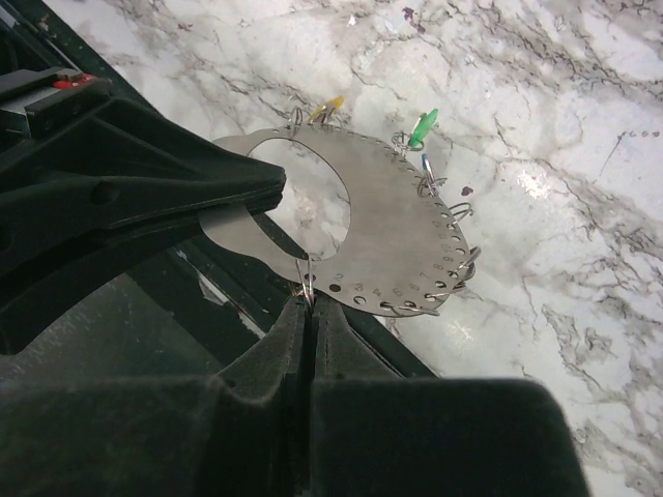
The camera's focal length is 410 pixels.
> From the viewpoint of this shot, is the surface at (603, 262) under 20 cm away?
no
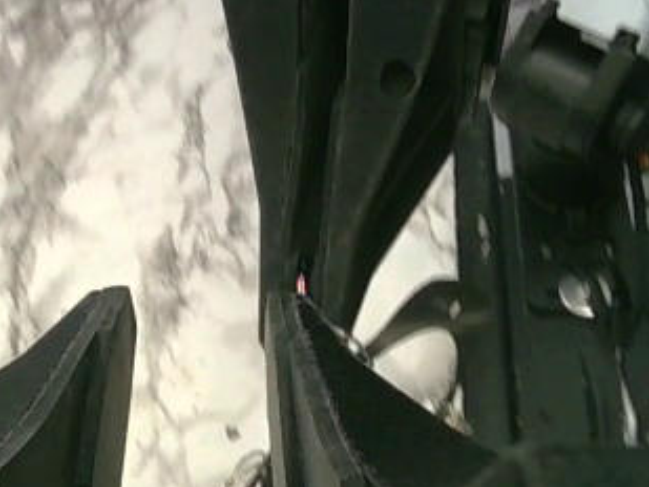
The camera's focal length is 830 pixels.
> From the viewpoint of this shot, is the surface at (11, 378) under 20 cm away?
yes
